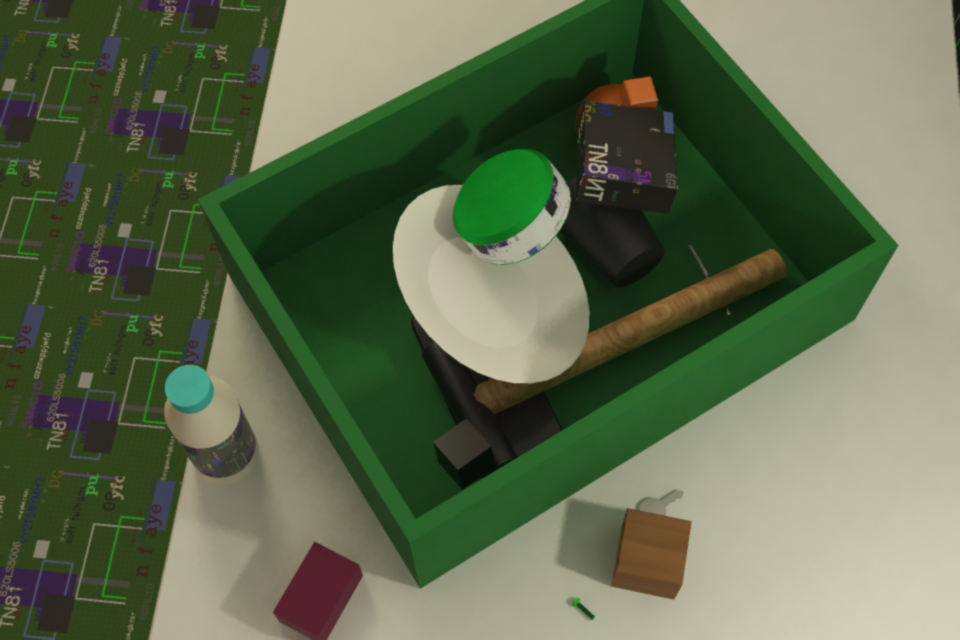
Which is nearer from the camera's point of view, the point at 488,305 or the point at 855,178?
the point at 488,305

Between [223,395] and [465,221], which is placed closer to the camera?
[223,395]

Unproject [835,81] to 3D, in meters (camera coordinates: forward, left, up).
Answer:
(1.085, -0.309, 0.207)

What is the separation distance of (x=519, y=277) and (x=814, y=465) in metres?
0.262

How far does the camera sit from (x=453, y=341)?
87.9 centimetres

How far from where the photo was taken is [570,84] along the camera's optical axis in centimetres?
104.4

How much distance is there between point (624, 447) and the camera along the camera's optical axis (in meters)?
0.899

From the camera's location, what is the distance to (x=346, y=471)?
0.935 m

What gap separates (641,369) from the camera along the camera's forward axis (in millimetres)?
965

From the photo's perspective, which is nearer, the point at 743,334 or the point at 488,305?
the point at 743,334

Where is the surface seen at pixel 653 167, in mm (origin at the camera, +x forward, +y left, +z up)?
(934, -130, 114)

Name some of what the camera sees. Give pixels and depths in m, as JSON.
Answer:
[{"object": "plate", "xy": [488, 299], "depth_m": 0.929}, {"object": "key", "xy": [658, 504], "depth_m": 0.917}]

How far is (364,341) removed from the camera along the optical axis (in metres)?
0.978

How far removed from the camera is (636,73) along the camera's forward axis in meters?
1.081

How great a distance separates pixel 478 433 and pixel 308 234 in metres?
0.238

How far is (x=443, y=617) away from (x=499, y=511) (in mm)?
98

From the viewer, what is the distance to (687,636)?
0.878 meters

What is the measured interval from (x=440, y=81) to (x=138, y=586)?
3.623ft
